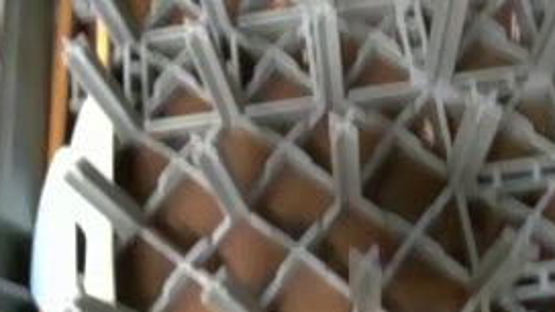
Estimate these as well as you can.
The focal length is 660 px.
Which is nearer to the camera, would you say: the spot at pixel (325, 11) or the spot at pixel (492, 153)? Should be the spot at pixel (325, 11).
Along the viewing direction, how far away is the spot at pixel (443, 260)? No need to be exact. 30 cm from the camera.
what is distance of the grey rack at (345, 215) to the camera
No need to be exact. Estimated at 32 cm.
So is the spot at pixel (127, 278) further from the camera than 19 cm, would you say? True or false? True.
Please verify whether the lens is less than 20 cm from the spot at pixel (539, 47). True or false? False.
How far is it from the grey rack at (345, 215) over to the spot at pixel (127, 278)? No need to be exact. Best guess: 11 cm.
